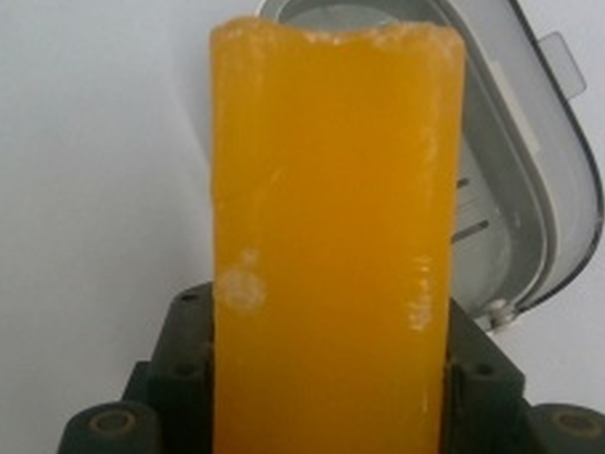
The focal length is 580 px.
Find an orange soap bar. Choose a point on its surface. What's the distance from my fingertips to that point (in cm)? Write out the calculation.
Where the fingertips would meet: pixel (304, 330), depth ≈ 11.2 cm
Orange soap bar: pixel (335, 104), depth ≈ 6.8 cm
Ahead = object depth − fingertip depth = 6.8 − 11.2 = -4.4 cm
Right of the fingertips ≈ 0.0 cm
Down from the fingertips ≈ -2.9 cm
Distance = √(ahead² + right² + down²) = √((-4.4)² + 0.0² + (-2.9)²) = 5.3 cm
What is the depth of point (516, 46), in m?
0.191
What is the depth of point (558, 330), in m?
0.226
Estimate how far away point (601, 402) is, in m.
0.225
